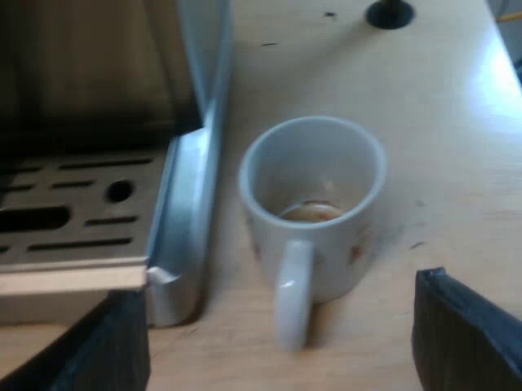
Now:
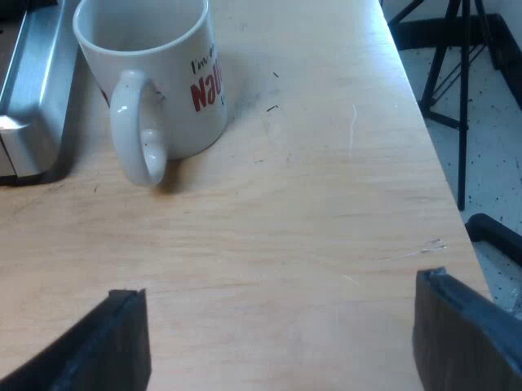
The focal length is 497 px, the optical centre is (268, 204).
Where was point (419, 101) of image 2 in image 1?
hidden
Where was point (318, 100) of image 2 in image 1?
[470, 239]
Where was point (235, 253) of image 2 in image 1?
out of view
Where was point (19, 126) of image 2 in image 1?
[166, 279]
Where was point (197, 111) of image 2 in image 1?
[350, 264]
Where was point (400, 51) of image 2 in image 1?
hidden
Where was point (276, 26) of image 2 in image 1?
[411, 142]
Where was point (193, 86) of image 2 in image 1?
[354, 247]
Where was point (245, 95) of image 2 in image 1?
[385, 227]
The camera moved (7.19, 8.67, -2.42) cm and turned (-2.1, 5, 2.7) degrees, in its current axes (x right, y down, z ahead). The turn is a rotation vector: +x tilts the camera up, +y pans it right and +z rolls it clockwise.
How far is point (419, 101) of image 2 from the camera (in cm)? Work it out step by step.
Match in image 1: hidden, so can't triangulate
Estimated depth ≈ 144.5 cm
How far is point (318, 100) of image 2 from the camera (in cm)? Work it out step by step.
Match in image 1: (470, 239)
Lens distortion: small
Without the rotation = (470, 239) rotated by (2.1, -5, -2.7) degrees = (422, 212)
Shift in y = 212 - 100 = 112 px
Pixels from centre = 212 - 204 = 8 px
Depth = (focal length × move down - pixels from centre × move ahead) / shift = (497 × 8.67 - 8 × (-2.42)) / 112 = (4308.99 - (-19.36)) / 112 = 4328.35 / 112 = 38.6 cm
